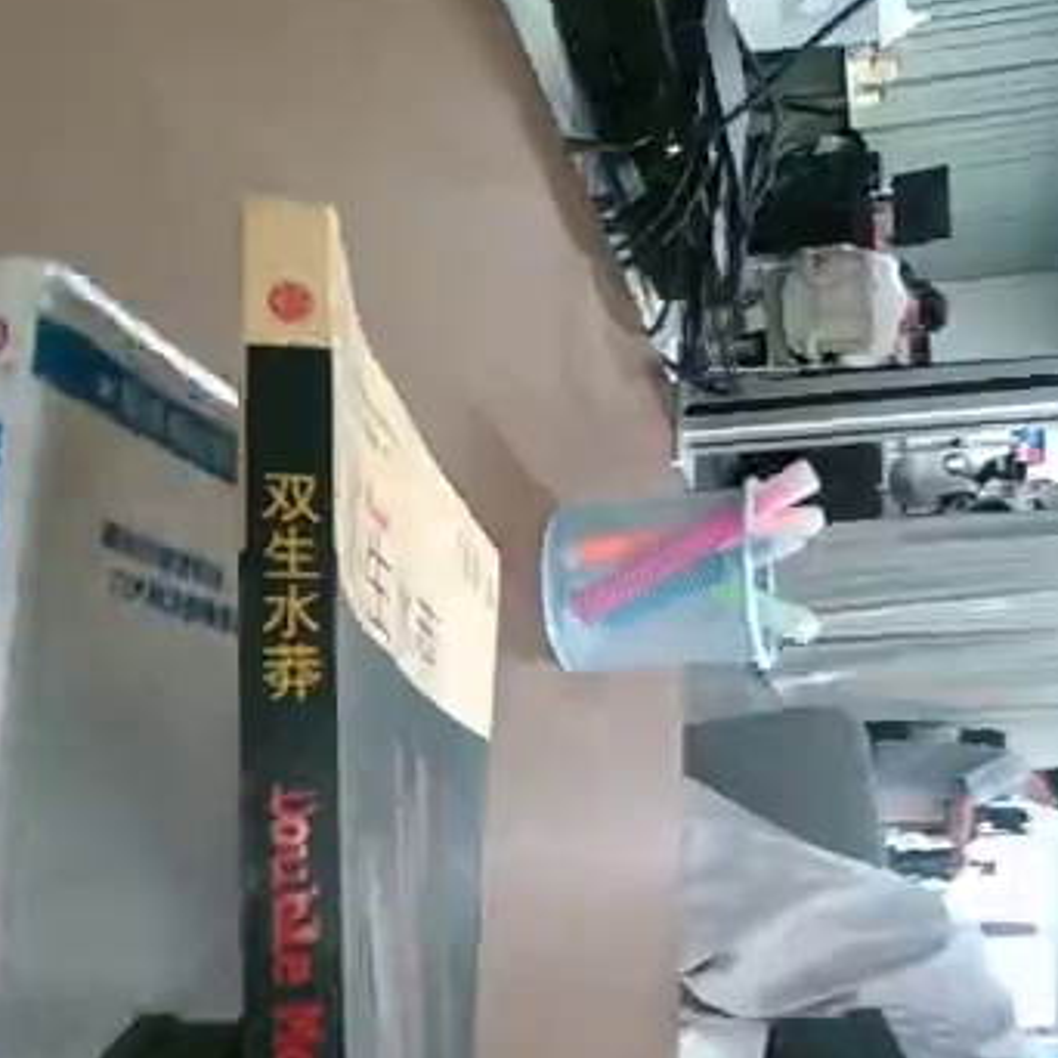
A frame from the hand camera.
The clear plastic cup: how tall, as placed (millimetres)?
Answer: 91 mm
